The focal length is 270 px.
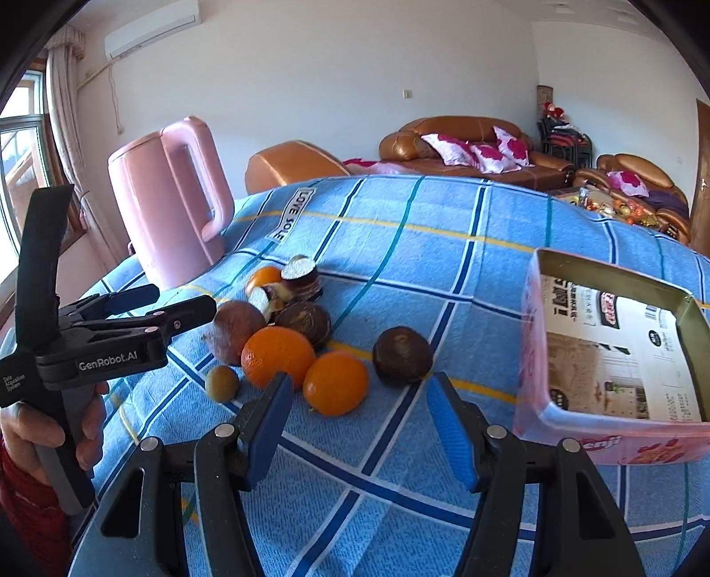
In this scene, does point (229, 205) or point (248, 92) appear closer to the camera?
point (229, 205)

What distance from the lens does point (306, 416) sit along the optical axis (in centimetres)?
15.4

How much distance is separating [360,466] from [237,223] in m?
0.409

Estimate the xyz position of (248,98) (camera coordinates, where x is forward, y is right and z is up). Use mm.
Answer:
(1517, -836, 1583)

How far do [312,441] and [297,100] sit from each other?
235.3cm

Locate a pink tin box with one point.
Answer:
(612,355)

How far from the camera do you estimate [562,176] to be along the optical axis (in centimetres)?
204.3

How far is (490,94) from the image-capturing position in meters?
2.196

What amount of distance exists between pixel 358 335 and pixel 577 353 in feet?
0.555

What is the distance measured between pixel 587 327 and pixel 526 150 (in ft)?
10.105

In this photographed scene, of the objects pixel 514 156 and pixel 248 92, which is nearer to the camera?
pixel 248 92

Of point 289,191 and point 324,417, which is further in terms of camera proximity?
point 289,191

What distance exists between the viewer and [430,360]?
15.9cm

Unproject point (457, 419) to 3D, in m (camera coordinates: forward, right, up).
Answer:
(0.083, 0.034, -0.039)

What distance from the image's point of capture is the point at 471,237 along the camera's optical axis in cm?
25.1

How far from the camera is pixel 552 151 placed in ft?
7.909

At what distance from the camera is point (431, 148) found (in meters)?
1.905

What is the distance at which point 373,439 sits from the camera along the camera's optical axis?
0.448 ft
